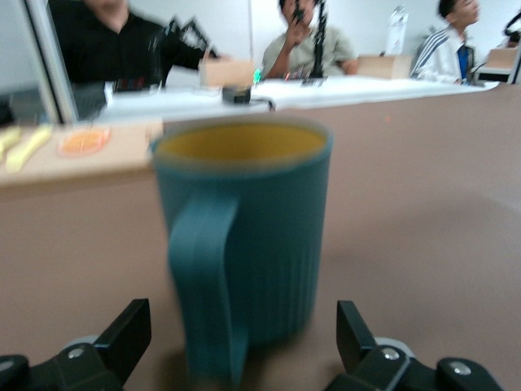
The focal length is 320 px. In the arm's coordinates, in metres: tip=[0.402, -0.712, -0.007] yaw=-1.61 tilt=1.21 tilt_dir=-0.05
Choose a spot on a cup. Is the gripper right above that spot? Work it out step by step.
Cup: pixel (244, 243)
Where the gripper would land: (243, 321)
Offset right in the image ≈ 0.004 m
Offset up in the image ≈ -0.016 m (measured parallel to the ground, though from here the point appears above the landing spot)
Image right, in the arm's axes = (cos(yaw), sin(yaw)) = (cos(-1.61), sin(-1.61)) = (-0.039, -0.999)
Image up, in the arm's axes = (-sin(yaw), cos(yaw)) = (0.999, -0.039)
Move = offset right × image right + offset up × image up = 0.004 × (-0.039, -0.999) + (-0.016) × (0.999, -0.039) = (-0.016, -0.003) m
New position = tip + move = (0.402, -0.712) + (-0.016, -0.003) = (0.386, -0.715) m
Distance to move = √((-0.016)² + (-0.003)²) = 0.016 m
Lined up (within 0.02 m)? 0.016 < 0.02, so yes
